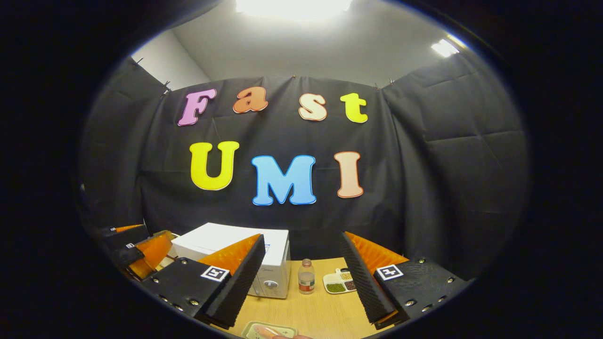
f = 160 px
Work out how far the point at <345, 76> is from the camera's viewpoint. Roughly 147.7 centimeters from the viewpoint.
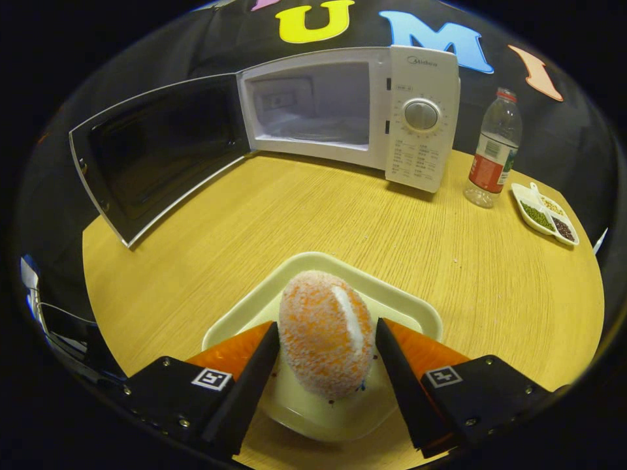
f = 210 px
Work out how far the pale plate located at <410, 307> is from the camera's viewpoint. Roughly 14.5 centimeters from the viewpoint.
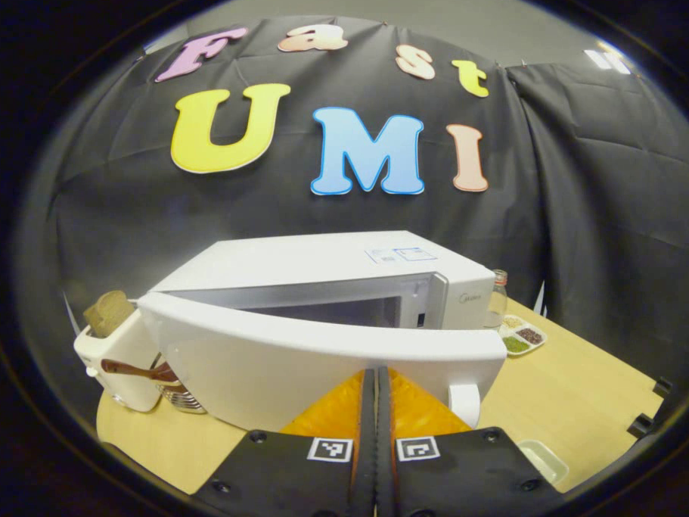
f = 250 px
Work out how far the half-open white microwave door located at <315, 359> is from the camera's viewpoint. Roughly 13.8 centimeters from the viewpoint.
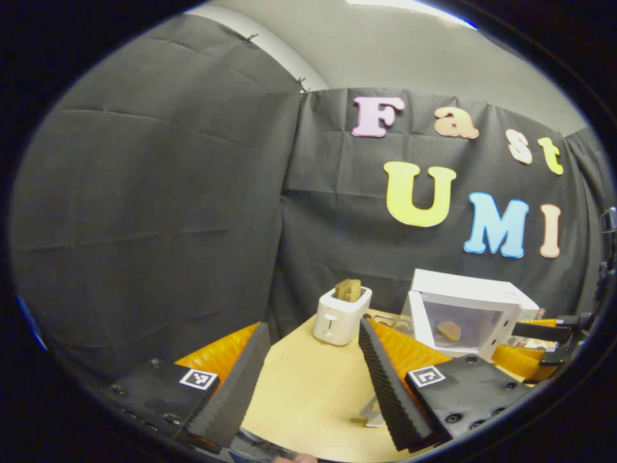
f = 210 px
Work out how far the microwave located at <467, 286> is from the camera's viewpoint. Roughly 48.6 centimeters from the viewpoint.
